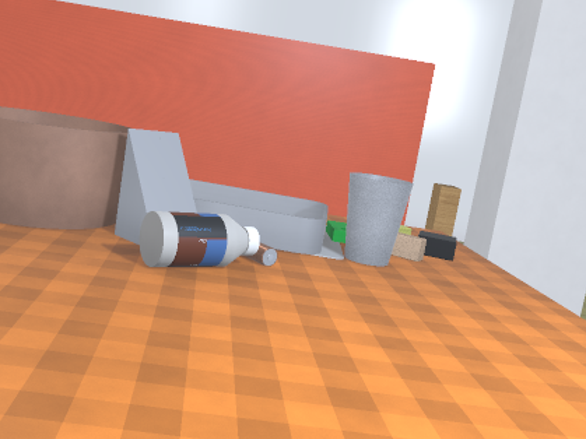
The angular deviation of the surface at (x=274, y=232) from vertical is 0 degrees.
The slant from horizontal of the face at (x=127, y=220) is 90 degrees.
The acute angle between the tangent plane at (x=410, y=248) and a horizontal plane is 90 degrees.
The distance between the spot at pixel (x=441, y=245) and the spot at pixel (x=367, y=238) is 6.9 inches.
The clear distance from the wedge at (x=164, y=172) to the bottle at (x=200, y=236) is 1.2 inches.
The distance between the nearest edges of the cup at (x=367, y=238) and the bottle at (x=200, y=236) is 6.1 inches.
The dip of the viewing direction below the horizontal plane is 9 degrees.
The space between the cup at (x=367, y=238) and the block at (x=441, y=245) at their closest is 4.0 inches.
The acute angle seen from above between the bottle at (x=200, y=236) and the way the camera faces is 52 degrees.
